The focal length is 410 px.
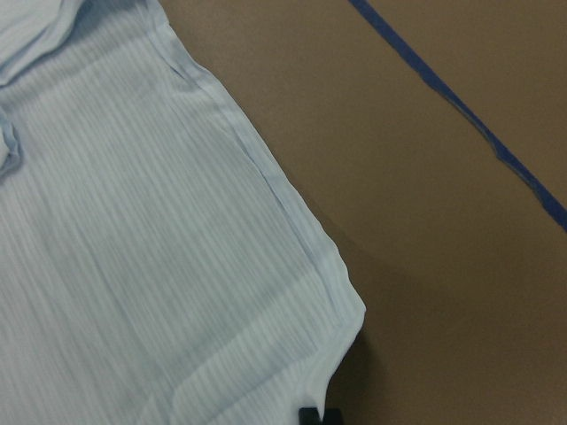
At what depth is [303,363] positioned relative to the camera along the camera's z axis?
0.781 feet

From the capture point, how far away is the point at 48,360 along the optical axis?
0.248m

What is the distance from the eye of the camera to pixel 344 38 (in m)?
0.289

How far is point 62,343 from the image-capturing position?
25.0 cm

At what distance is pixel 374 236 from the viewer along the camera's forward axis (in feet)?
0.840

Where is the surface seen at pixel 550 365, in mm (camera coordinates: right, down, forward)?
(152, 88, 233)

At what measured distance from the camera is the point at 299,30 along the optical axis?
29.3 centimetres

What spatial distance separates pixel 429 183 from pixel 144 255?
0.187 m

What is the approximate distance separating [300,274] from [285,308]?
2.3 cm

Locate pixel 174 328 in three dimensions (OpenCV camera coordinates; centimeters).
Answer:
(-6.7, 7.2, 24.9)

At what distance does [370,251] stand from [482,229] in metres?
0.070

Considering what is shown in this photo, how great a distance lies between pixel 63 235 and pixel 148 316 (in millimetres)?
79

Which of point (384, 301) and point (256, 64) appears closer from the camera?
point (384, 301)

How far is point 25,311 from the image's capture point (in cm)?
25.7

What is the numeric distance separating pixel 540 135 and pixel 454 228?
0.086 m

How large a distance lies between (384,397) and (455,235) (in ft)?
0.347

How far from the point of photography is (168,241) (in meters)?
0.262

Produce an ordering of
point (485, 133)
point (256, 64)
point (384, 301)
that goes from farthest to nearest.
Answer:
point (256, 64) → point (485, 133) → point (384, 301)

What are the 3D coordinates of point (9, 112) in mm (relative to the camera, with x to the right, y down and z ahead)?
(-194, -69, 288)

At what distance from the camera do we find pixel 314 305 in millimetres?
246

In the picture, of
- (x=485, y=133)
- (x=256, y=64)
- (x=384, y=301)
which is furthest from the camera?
(x=256, y=64)
